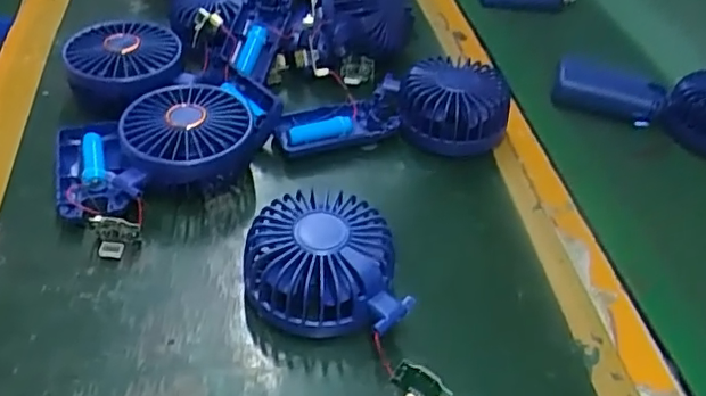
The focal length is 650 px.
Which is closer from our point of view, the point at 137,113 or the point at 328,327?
the point at 328,327

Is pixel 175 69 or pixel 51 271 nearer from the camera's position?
pixel 51 271

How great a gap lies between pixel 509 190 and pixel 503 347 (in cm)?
13.8

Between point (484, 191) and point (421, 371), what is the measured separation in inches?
6.86

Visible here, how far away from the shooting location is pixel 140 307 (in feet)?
1.21

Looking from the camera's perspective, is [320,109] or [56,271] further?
[320,109]

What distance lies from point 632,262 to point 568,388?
1.109 feet

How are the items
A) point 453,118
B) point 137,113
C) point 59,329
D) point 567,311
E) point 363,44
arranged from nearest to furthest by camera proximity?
point 59,329, point 567,311, point 137,113, point 453,118, point 363,44

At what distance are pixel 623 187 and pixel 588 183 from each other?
0.03 metres

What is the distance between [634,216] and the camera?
62.3cm

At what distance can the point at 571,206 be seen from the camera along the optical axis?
462 millimetres

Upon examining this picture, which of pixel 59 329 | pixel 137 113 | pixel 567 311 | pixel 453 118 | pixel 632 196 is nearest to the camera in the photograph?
pixel 59 329

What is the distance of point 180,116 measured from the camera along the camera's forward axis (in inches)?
17.08

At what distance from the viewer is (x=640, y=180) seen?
0.60m

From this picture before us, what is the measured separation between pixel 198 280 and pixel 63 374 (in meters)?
0.09

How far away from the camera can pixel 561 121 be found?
594 mm

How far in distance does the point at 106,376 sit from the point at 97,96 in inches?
9.36

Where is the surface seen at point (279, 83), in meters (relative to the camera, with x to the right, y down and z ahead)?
(-0.062, -0.097, 0.552)

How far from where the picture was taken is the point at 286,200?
1.260 ft

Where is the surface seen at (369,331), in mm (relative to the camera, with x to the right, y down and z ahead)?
(9, 74, 358)

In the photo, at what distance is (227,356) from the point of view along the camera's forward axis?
0.35 m

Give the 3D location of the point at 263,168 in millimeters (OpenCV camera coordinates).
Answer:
(-67, -22, 483)

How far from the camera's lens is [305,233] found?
36.5 centimetres
